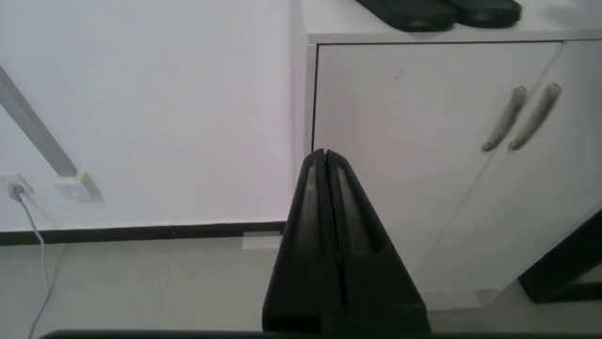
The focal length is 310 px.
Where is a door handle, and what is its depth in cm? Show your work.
Pixel: (552, 92)
Edges: (515, 149), (558, 85)
Apparent span = √((558 - 515)² + (149 - 85)²) = 77 px
Real span ≈ 8.5 cm
Distance = focal length · real span / apparent span = 310 · 8.5 / 77 = 34.2 cm
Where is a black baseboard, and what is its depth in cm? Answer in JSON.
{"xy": [218, 230], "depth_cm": 89.6}
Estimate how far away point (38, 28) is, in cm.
50.1
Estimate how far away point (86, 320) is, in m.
0.77
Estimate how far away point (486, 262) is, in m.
0.61
